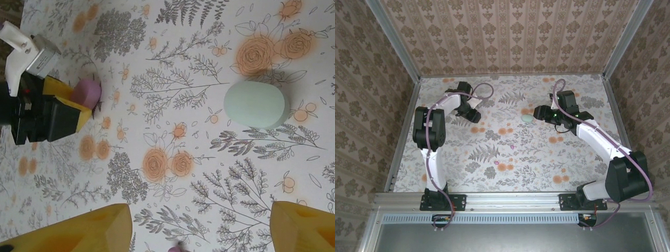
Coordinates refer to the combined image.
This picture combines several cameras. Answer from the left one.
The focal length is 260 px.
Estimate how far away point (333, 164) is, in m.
0.21
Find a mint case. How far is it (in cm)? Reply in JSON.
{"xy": [256, 104], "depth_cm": 22.9}
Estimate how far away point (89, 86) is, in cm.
38.3
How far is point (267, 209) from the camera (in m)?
0.23
